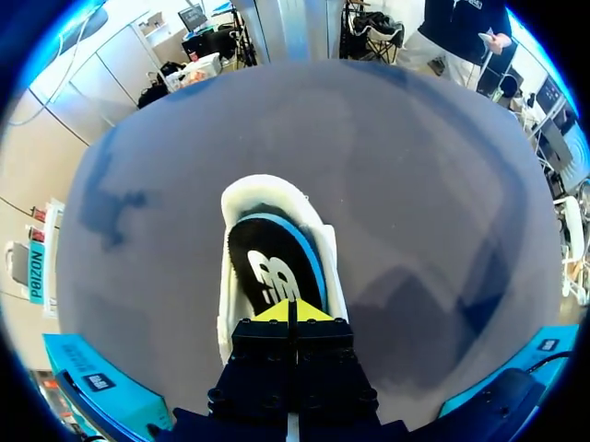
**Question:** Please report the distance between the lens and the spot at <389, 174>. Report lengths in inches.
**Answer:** Roughly 8.5 inches from the viewpoint.

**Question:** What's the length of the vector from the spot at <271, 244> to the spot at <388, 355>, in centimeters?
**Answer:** 18.3 centimeters or so.

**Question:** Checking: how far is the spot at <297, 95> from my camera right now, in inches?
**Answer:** Close to 10.8 inches.

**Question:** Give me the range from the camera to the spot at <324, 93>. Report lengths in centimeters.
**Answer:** Looks like 26.9 centimeters.

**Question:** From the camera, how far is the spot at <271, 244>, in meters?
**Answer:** 0.100 meters.

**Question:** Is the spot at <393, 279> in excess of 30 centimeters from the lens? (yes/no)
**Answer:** No.

